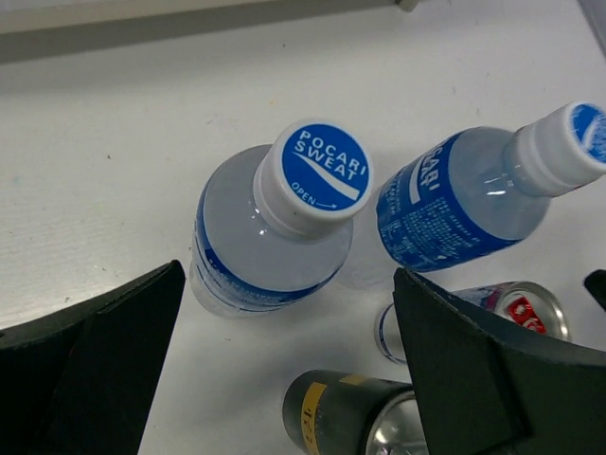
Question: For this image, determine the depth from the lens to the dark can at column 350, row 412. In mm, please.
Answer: 168

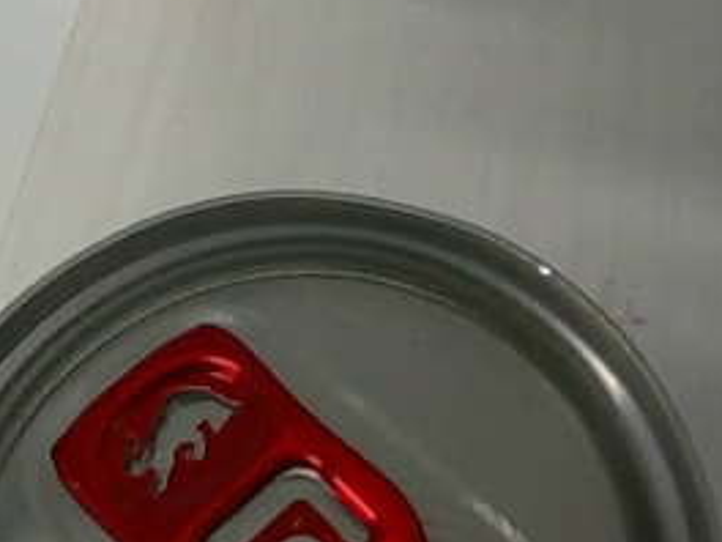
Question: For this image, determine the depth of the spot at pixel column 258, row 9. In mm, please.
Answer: 257

